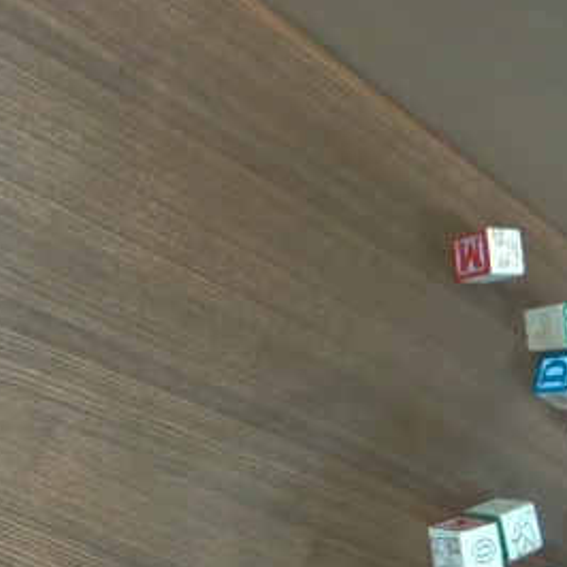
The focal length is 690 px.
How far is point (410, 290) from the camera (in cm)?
44.6
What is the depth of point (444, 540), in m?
0.42
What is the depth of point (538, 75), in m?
0.40
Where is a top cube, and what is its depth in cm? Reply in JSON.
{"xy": [489, 252], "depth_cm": 43.9}
